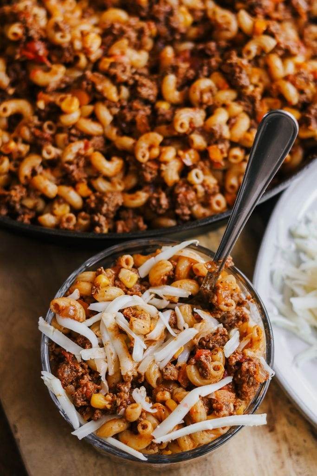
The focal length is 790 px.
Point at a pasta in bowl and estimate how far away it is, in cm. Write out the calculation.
Position in the image: (157, 352)
Edge pixels: (41, 318), (267, 388)
Size in the image = sqrt((267 - 41)^2 + (388 - 318)^2) = 237 px
Real size: about 12.3 cm
Depth = focal length * real size / size in the image = 790 * 12.3 / 237 = 41.0 cm
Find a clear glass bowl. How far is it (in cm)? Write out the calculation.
Position in the image: (255, 315)
Edge pixels: (136, 241), (191, 461)
Size in the image = sqrt((191 - 136)^2 + (461 - 241)^2) = 227 px
Real size: about 12.3 cm
Depth = focal length * real size / size in the image = 790 * 12.3 / 227 = 42.8 cm
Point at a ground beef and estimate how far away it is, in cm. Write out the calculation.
Position in the image: (245, 374)
Edge pixels: (237, 350), (253, 396)
Size in the image = sqrt((253 - 237)^2 + (396 - 350)^2) = 49 px
Real size: about 2.5 cm
Depth = focal length * real size / size in the image = 790 * 2.5 / 49 = 40.3 cm
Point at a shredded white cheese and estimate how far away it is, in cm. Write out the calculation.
Position in the image: (214, 425)
Edge pixels: (155, 439), (265, 415)
Size in the image = sqrt((265 - 155)^2 + (439 - 415)^2) = 113 px
Real size: about 5.6 cm
Depth = focal length * real size / size in the image = 790 * 5.6 / 113 = 39.2 cm
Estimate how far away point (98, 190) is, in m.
0.49
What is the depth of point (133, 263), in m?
0.44
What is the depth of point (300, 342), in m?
0.47
